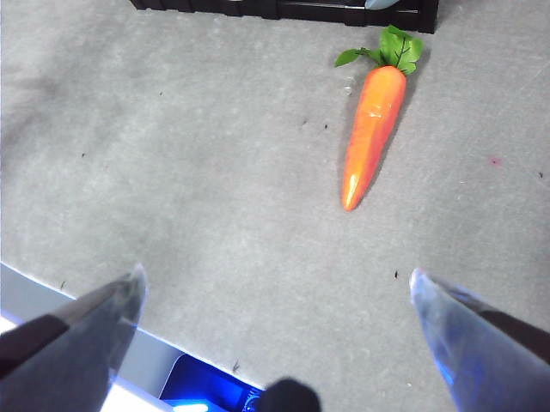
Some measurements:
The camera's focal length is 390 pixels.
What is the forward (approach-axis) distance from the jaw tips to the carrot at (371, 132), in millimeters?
232 mm.

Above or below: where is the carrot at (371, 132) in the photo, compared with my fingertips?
Above.

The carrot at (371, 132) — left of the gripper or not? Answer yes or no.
No.

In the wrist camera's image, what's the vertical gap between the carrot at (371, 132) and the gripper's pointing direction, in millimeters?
7 mm up.

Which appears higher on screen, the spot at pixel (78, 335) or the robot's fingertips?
The robot's fingertips.

